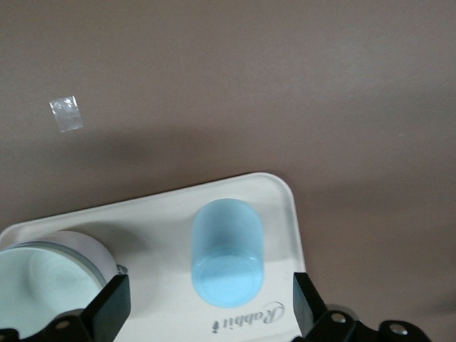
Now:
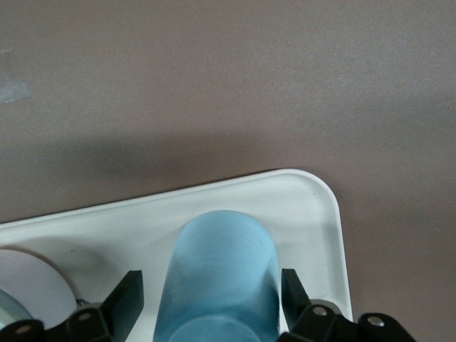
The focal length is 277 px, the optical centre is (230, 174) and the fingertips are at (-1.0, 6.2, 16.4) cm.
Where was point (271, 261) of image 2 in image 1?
[259, 229]
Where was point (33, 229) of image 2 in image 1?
[88, 216]
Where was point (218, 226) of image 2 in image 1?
[224, 208]
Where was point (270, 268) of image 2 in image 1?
[258, 233]
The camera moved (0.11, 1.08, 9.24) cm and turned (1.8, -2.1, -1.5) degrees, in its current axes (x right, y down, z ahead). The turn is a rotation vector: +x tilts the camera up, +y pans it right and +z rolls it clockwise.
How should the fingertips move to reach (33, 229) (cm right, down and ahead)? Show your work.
Match in image 1: (88, 216)
Lens distortion: small
With the camera's turn undone = (88, 216) rotated by (-1.8, 2.1, 1.5) degrees = (99, 221)
Shift in x = 99 - 33 = 66 px
Pixels from centre = 99 - 230 = -131 px
Depth = (focal length * move right - pixels from centre * move ahead) / shift = (277 * 0.11 - (-131) * 9.24) / 66 = (30.47 - (-1210.44)) / 66 = 1240.91 / 66 = 18.8 cm
Right of the camera = (x - centre x) * depth / focal length = (33 - 230) * 18.8 / 277 = -13.4 cm
Down from the camera = (y - centre y) * depth / focal length = (229 - 174) * 18.8 / 277 = 3.7 cm
From the fingertips = (right, down, depth) - fingertips = (-13.4, 3.7, 18.8) - (-1.0, 6.2, 16.4) = (-12.4, -2.5, 2.4) cm
If I closed now, would that point be between the fingertips? no
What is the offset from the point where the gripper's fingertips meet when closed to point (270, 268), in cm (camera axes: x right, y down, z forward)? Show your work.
Match in image 1: (258, 233)
Lens distortion: small
With the camera's turn undone = (258, 233) rotated by (-1.8, 2.1, 1.5) degrees = (267, 243)
Shift in y = 243 - 268 = -25 px
Pixels from centre = 243 - 174 = 69 px
Depth = (focal length * move down - pixels from centre * move ahead) / shift = (277 * 1.08 - 69 * 9.24) / (-25) = (299.16 - 637.56) / (-25) = -338.4 / (-25) = 13.5 cm
Right of the camera = (x - centre x) * depth / focal length = (270 - 230) * 13.5 / 277 = 1.9 cm
Down from the camera = (y - centre y) * depth / focal length = (268 - 174) * 13.5 / 277 = 4.6 cm
From the fingertips = (right, down, depth) - fingertips = (1.9, 4.6, 13.5) - (-1.0, 6.2, 16.4) = (2.9, -1.6, -2.9) cm
If I closed now, would that point be between the fingertips? maybe
